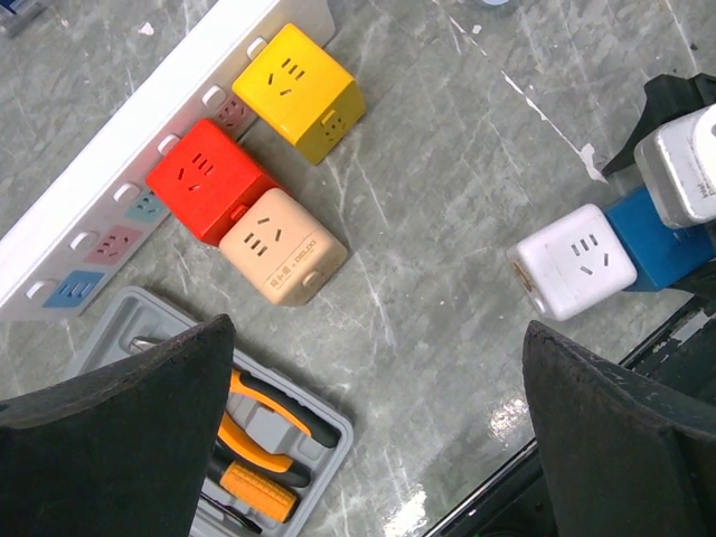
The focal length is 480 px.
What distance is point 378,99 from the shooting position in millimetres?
367

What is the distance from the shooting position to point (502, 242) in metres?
0.349

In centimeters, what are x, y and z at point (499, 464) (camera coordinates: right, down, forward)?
(10.3, 14.3, 34.1)

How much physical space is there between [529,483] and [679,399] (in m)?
0.290

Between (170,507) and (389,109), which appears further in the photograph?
(389,109)

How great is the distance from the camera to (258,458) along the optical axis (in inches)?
13.42

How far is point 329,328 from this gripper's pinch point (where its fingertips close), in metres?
0.217

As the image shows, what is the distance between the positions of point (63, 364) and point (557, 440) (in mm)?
393

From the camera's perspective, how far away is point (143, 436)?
9.8 cm

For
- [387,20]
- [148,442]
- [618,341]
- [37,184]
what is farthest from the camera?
[37,184]

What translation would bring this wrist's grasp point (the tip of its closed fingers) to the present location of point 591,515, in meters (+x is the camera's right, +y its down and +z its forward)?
(0.040, 0.031, -0.057)

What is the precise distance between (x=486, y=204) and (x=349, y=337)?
141mm

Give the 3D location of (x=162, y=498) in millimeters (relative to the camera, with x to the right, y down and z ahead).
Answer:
(-42, 49, 106)

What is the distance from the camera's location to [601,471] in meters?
0.087

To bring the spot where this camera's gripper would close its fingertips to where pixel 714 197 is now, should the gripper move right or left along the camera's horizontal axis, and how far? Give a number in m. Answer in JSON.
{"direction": "right", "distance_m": 0.128}

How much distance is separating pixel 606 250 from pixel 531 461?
0.162 m

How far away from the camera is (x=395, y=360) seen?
35.6cm

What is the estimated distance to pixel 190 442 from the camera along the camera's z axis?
0.392ft

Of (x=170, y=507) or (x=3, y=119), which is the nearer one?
(x=170, y=507)

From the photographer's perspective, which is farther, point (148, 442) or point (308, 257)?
point (308, 257)

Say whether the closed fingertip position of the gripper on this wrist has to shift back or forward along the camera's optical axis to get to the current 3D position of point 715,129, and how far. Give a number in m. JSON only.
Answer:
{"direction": "forward", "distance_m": 0.025}

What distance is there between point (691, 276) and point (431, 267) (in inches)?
6.63

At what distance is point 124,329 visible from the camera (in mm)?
377

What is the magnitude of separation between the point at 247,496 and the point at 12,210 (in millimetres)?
289

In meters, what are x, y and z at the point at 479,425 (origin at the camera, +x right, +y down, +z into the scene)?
(0.089, 0.115, 0.345)

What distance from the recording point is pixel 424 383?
0.352 m

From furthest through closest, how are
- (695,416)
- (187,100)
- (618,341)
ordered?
(618,341)
(187,100)
(695,416)
